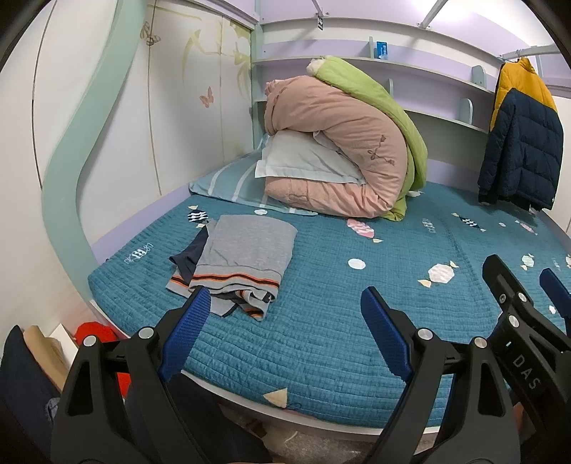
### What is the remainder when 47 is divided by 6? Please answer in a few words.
Five

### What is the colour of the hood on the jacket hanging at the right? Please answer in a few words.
Yellow-orange

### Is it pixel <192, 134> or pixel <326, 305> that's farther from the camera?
pixel <192, 134>

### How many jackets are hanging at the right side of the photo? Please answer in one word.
One

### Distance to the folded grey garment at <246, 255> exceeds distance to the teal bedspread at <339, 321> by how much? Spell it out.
eleven centimetres

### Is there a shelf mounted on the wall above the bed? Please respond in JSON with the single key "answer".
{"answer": "yes"}

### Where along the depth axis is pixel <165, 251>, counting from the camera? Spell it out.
fifty-two centimetres

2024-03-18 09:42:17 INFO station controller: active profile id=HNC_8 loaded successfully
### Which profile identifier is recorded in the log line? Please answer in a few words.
HNC_8

